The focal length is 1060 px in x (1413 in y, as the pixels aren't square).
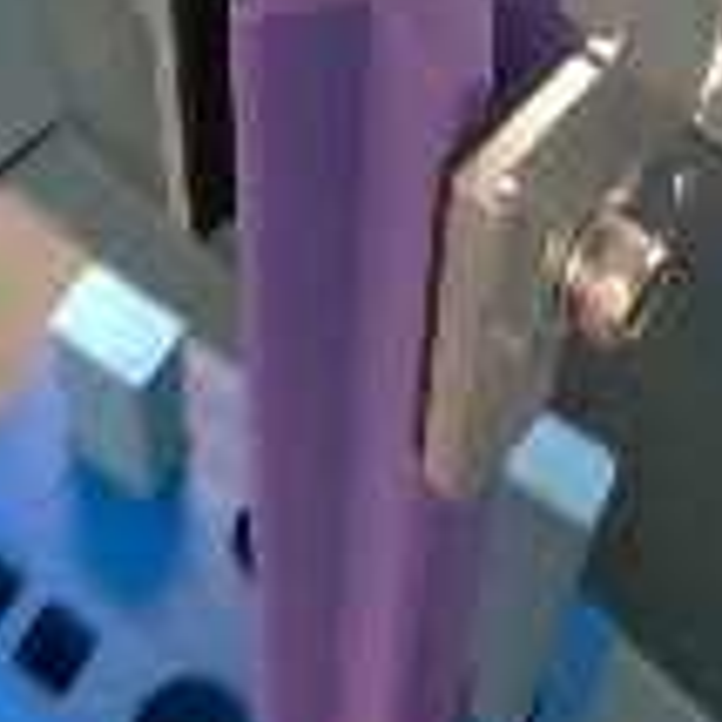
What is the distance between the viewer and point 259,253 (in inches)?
5.59

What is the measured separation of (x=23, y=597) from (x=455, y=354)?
0.275 metres

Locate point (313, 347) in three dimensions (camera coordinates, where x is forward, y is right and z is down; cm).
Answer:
(15.4, -0.7, -0.1)

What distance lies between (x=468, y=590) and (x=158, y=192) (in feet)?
1.195

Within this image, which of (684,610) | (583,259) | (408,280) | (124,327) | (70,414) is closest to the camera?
(583,259)

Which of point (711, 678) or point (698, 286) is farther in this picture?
point (711, 678)

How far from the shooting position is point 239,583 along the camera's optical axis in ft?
1.209

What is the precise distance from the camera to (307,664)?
195mm

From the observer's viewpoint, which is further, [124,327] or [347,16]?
[124,327]

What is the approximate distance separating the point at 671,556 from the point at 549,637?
11.4cm

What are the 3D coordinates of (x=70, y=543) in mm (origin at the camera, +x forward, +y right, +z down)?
(371, -105, 49)

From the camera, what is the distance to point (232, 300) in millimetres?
505

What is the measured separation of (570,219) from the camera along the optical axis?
0.110 meters

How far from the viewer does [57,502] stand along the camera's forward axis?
380 mm

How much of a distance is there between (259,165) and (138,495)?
26.5 centimetres

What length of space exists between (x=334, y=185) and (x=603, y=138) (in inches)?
1.58

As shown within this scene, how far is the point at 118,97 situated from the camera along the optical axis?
0.515 m

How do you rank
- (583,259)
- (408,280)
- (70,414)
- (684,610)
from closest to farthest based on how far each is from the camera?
(583,259), (408,280), (70,414), (684,610)

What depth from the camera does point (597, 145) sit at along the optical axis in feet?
0.362

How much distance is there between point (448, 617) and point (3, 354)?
0.338 meters

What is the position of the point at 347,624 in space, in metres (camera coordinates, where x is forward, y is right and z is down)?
(0.189, -0.003, 0.036)

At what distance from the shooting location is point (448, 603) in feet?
0.621
